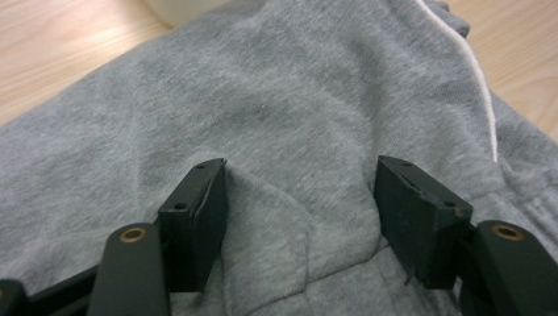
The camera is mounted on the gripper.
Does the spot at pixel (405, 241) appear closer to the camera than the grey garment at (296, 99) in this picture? Yep
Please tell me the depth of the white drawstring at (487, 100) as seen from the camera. Approximately 108 millimetres
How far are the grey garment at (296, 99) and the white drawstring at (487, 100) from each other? Approximately 73 millimetres
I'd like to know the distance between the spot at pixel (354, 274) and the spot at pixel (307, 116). Approximately 60 millimetres
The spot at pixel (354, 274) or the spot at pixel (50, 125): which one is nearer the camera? The spot at pixel (354, 274)
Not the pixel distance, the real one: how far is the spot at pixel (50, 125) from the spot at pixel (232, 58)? Approximately 81 millimetres
